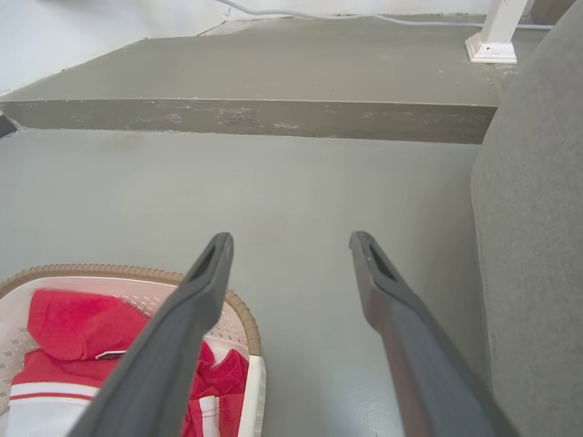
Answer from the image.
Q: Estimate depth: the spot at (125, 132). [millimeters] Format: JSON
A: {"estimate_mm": 615}
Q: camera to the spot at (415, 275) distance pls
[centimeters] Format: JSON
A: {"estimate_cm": 38.1}
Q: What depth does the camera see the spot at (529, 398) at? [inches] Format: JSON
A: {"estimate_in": 6.9}
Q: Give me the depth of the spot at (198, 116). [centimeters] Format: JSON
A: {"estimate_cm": 55.2}
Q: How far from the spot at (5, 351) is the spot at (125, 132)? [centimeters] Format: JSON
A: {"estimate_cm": 47.1}
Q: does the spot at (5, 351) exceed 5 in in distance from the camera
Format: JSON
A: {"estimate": true}
